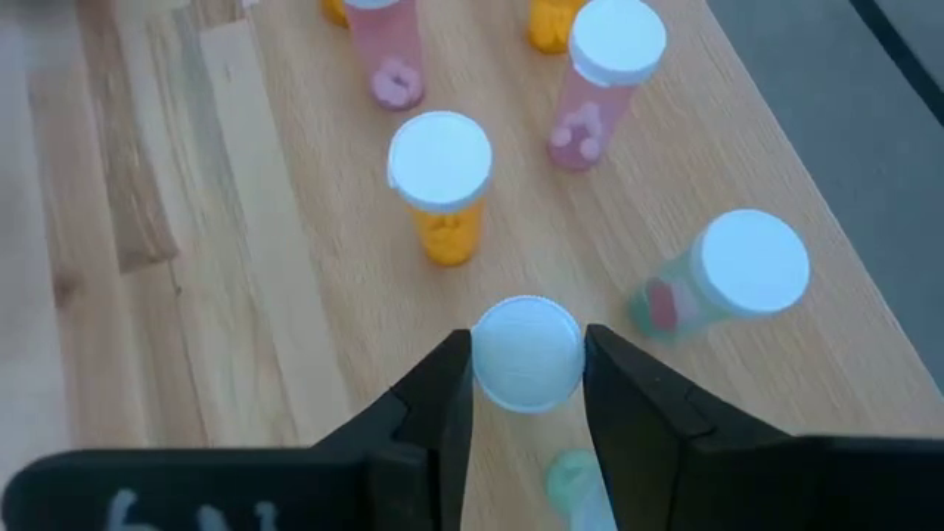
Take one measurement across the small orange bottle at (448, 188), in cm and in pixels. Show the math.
Physical size ~ 2.4 cm
Edge pixels: (389, 178), (483, 195)
Size in pixels = sqrt((483 - 389)**2 + (195 - 178)**2) = 96 px
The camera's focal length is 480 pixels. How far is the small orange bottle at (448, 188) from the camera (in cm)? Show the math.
Distance = focal length * physical size / size in pixels = 480 * 2.4 / 96 = 12.0 cm
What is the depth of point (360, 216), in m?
0.182
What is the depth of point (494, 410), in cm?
16.1
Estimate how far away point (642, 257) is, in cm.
17.9
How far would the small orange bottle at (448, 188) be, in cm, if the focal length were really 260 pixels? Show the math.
Distance = focal length * physical size / size in pixels = 260 * 2.4 / 96 = 6.5 cm
